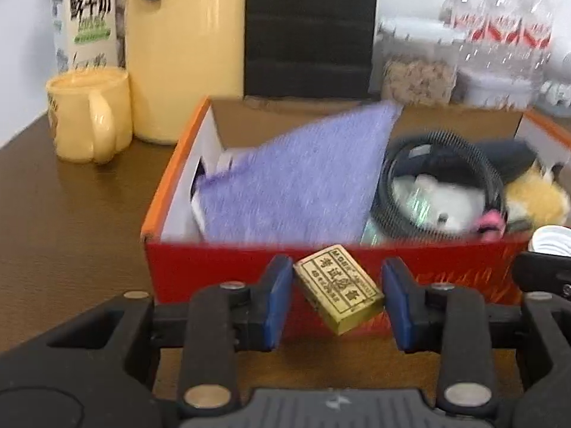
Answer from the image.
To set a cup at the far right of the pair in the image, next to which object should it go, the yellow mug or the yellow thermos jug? the yellow thermos jug
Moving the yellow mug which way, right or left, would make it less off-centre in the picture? right
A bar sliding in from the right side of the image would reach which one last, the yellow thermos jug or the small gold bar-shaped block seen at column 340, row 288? the yellow thermos jug
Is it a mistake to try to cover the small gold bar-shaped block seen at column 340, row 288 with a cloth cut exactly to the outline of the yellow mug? no
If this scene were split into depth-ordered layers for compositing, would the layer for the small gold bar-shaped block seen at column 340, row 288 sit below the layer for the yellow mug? no
